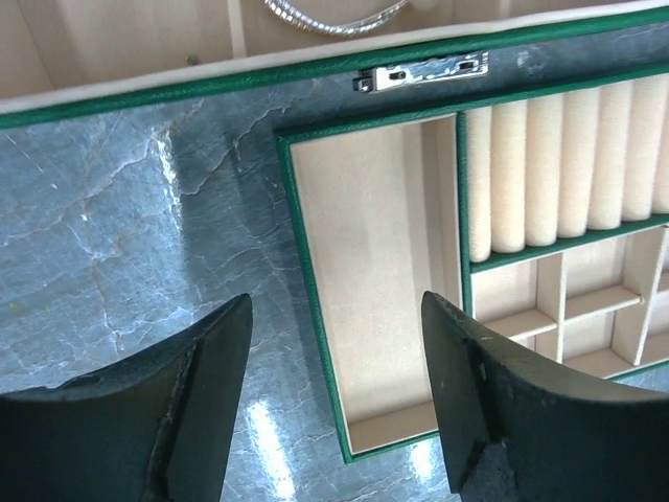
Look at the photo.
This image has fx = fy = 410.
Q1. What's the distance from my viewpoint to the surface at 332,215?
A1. Approximately 170 mm.

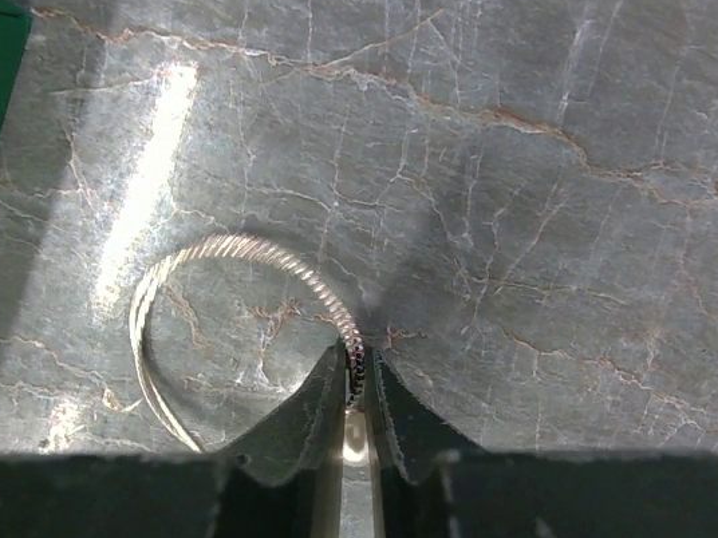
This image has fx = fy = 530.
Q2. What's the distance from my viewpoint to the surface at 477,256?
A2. Approximately 141 mm.

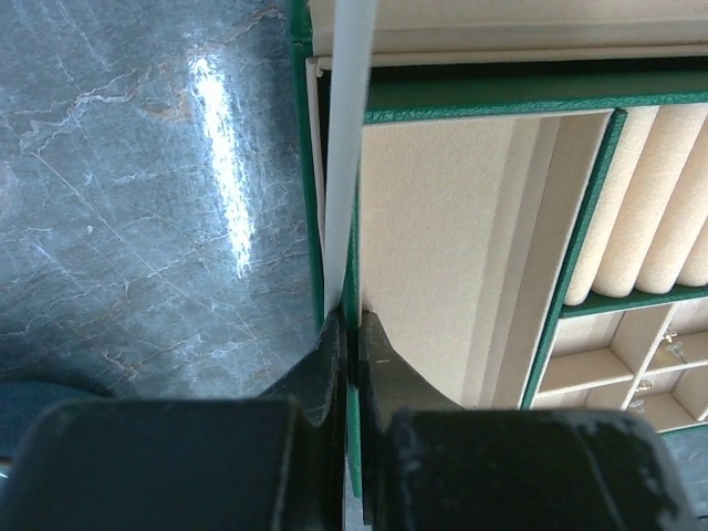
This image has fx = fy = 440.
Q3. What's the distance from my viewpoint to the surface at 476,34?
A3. Approximately 111 mm.

